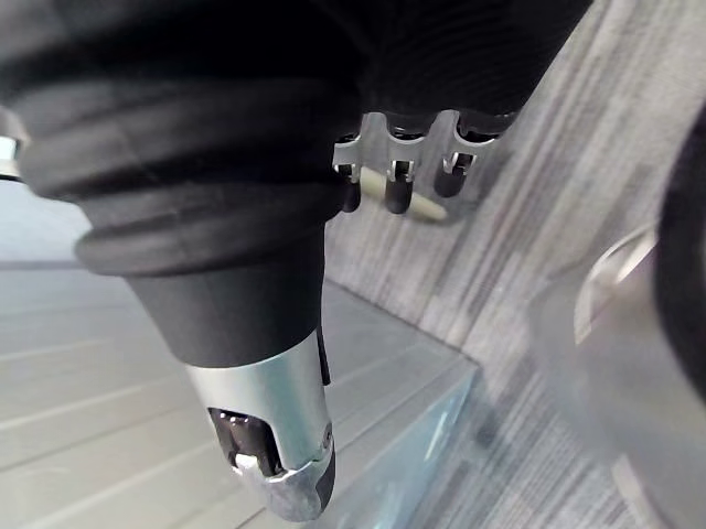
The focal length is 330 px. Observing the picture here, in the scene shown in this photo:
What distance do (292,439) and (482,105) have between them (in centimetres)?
10.3

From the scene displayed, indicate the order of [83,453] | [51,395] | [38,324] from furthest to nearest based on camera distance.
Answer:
[38,324] → [51,395] → [83,453]

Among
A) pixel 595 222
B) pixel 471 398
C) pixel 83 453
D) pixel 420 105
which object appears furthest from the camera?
pixel 471 398

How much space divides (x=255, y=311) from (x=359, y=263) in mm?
635

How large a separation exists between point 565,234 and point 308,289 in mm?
553

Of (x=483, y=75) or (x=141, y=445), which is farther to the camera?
(x=141, y=445)

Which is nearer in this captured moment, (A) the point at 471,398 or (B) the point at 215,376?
(B) the point at 215,376

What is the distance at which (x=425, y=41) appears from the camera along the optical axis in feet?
0.220

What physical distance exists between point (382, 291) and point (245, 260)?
624 mm

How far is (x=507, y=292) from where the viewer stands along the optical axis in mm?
550

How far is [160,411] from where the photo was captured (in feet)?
1.005

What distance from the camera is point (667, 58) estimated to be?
436 mm

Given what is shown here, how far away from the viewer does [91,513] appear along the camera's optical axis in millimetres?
208

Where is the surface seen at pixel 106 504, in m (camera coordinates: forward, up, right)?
(0.216, -0.151, -0.156)

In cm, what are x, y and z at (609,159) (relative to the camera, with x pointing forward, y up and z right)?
(47.3, 16.2, 37.1)

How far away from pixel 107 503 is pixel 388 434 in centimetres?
24.1

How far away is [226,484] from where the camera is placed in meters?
0.255

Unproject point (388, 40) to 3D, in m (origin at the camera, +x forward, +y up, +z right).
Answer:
(0.063, 0.044, 0.008)

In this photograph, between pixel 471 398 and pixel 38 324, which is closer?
pixel 38 324

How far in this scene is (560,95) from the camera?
0.498m

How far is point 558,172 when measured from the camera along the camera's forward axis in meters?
0.505

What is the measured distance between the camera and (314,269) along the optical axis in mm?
69

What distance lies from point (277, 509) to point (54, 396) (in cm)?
31.7
